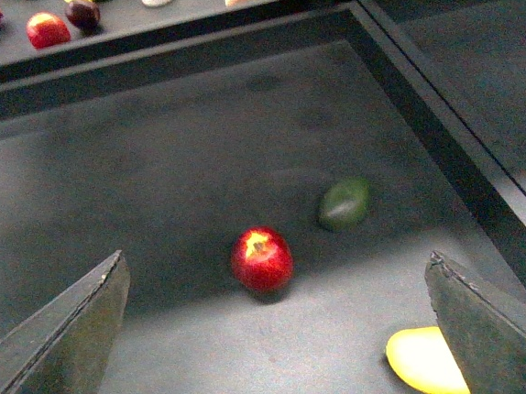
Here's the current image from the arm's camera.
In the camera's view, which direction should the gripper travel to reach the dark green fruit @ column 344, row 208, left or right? right
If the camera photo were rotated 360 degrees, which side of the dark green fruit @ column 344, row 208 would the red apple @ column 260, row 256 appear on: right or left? left
